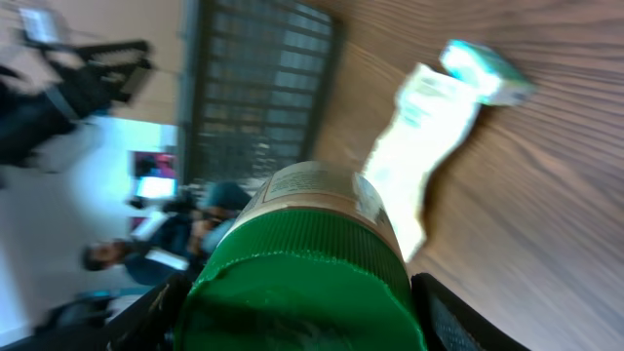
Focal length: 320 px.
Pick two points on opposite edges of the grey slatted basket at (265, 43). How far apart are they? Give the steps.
Real size ≈ 27.9 cm
Edges: (180, 90), (328, 94)
Apparent size = √((328 - 180)² + (94 - 90)²) = 148 px
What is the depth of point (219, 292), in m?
0.075
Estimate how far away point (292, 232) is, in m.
0.079
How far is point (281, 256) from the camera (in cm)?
7.2
